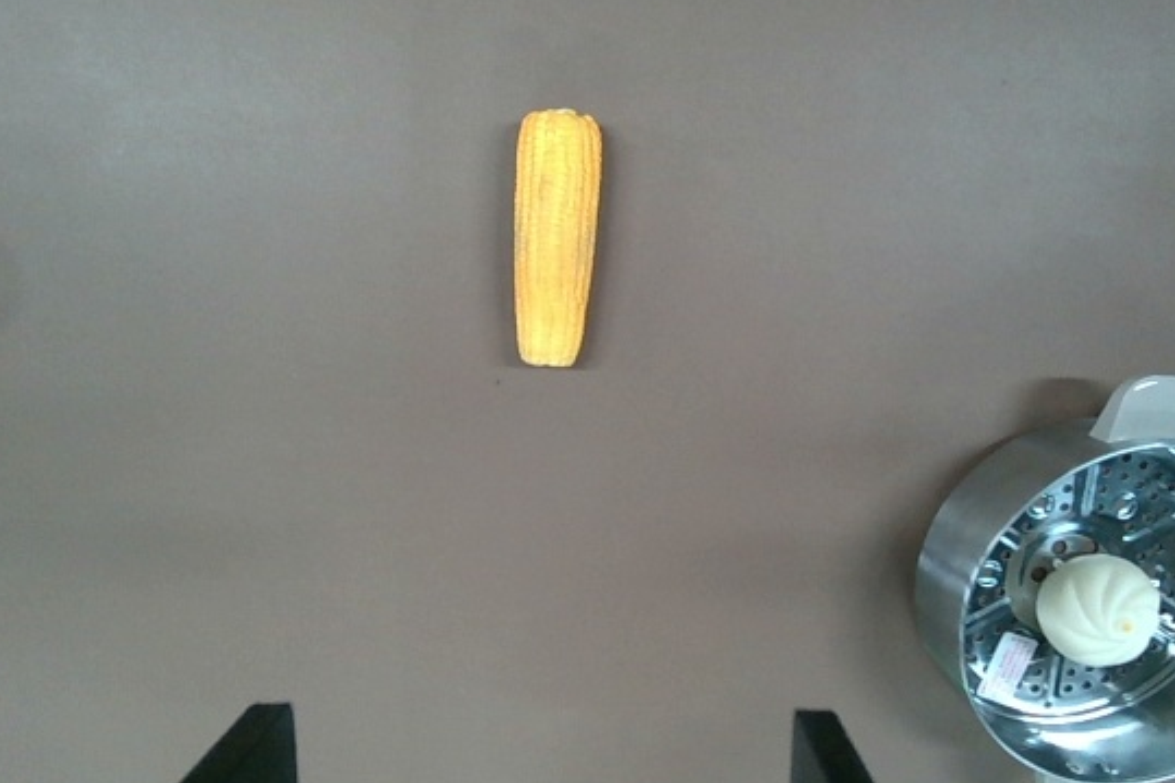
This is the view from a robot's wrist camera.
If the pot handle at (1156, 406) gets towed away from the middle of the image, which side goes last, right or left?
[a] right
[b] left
b
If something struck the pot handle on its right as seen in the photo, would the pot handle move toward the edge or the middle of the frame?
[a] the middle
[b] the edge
a
